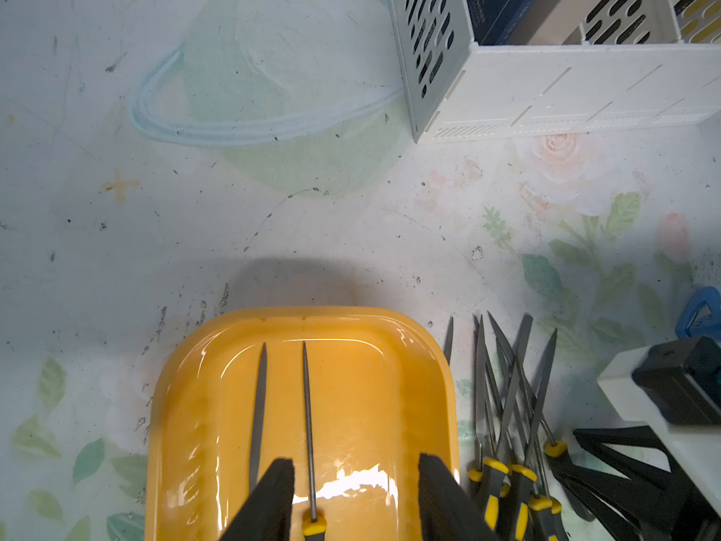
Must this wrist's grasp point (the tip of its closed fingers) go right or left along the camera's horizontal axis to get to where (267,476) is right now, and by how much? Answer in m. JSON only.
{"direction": "left", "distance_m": 0.024}

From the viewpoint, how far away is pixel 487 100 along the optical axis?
0.238 metres

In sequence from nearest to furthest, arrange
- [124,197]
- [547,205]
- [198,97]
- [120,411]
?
[120,411], [124,197], [198,97], [547,205]

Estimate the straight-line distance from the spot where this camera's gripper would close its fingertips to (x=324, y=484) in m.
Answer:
0.153

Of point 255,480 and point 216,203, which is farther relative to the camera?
point 216,203

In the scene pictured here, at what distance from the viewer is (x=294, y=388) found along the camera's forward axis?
0.725 feet

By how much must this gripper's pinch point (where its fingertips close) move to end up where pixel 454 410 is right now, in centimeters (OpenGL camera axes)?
(5.7, -2.2, -8.4)

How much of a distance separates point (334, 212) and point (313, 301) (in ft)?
0.232

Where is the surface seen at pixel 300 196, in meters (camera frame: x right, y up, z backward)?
(-0.049, 0.055, -0.249)

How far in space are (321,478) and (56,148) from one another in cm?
29.7

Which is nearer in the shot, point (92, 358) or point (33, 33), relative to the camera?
point (92, 358)

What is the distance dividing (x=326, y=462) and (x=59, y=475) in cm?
17.6

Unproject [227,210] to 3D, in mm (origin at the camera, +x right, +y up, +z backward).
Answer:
(-103, 42, -236)

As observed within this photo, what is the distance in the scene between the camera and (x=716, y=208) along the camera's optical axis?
0.335 meters

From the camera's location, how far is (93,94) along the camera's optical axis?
23.3 centimetres

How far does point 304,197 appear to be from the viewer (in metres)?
0.249

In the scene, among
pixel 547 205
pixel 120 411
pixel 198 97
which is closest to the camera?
pixel 120 411

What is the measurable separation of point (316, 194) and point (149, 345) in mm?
162

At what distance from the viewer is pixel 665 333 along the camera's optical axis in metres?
0.297

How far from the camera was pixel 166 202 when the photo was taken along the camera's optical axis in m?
0.229

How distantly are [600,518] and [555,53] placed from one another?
0.990 ft

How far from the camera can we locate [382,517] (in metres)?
0.217

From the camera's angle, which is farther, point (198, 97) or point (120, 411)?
point (198, 97)

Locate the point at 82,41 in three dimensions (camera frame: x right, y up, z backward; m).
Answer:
(-0.212, 0.163, -0.238)

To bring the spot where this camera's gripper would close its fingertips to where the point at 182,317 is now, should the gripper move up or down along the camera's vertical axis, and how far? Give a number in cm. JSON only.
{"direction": "up", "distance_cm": 2.4}

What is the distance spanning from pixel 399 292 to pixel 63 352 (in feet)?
0.796

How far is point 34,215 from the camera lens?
0.211m
